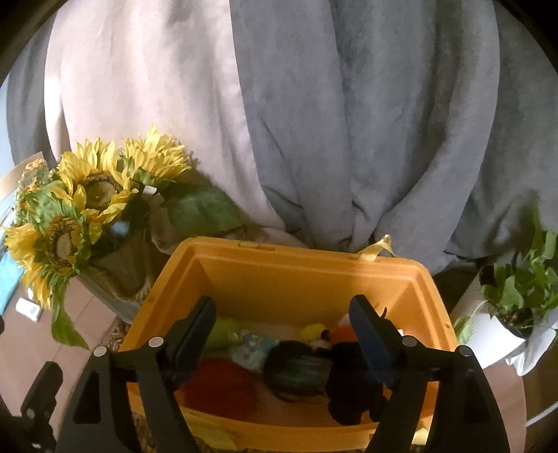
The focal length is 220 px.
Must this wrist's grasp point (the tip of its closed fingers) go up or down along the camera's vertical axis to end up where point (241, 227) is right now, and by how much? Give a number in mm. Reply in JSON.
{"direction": "up", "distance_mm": 52}

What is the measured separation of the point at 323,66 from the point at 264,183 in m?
0.227

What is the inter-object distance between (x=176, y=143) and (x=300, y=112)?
0.520 ft

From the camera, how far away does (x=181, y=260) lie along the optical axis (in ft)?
0.682

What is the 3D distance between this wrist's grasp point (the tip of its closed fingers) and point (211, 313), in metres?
0.047

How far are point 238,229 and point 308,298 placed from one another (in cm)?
12.1

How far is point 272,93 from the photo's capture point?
0.674 feet

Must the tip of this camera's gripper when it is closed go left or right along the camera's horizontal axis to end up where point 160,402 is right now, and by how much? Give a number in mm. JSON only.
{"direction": "left", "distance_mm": 36}

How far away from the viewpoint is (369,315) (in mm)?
87

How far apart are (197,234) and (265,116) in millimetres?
169

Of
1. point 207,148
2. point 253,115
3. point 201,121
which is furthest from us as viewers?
point 253,115

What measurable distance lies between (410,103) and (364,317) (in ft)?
0.813

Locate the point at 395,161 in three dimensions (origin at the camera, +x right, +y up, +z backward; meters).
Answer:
(0.140, 0.096, -0.227)

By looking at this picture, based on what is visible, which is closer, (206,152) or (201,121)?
(201,121)

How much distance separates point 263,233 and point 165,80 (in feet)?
0.942

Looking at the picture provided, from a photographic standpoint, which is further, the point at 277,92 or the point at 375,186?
the point at 375,186

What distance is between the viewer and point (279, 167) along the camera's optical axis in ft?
1.044

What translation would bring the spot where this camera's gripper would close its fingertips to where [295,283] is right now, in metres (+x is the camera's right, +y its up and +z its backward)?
(0.014, -0.013, -0.111)

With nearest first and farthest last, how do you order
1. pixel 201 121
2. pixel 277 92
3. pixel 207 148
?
pixel 277 92
pixel 201 121
pixel 207 148

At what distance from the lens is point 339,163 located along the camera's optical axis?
22.8cm

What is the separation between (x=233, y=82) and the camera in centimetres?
25.0

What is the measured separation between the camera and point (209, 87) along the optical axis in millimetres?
226

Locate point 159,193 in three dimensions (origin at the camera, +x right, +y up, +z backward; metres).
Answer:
(-0.156, 0.058, -0.238)

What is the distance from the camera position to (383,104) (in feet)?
0.586

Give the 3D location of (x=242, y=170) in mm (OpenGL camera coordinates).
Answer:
(-61, 107, -318)

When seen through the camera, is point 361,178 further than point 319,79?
Yes

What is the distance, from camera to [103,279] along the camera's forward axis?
174 mm
